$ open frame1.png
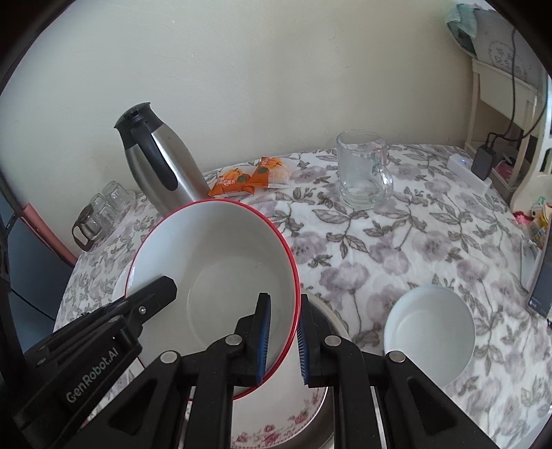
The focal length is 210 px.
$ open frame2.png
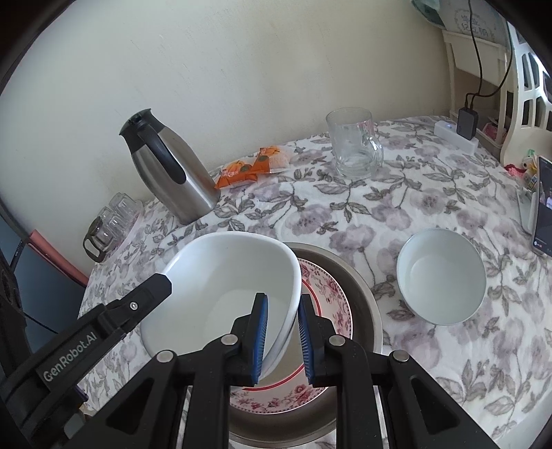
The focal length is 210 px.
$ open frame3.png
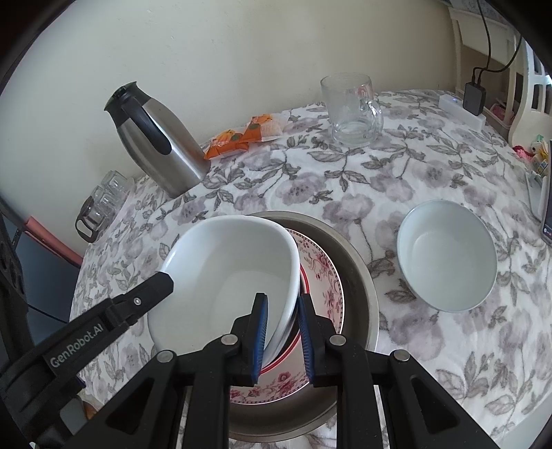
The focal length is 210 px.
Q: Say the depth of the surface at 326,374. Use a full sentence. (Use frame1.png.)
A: The camera sees the surface at 326,374 at a depth of 6.5 centimeters.
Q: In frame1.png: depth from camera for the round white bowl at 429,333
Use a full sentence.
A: Measured from the camera, the round white bowl at 429,333 is 18.4 centimeters away.
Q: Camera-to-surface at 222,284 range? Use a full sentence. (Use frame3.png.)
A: As far as I can tell, the surface at 222,284 is 17.4 centimeters from the camera.
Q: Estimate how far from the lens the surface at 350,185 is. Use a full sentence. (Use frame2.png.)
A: The estimated depth of the surface at 350,185 from the camera is 34.9 centimeters.
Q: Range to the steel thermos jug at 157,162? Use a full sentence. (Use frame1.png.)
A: The camera depth at the steel thermos jug at 157,162 is 26.9 centimeters.
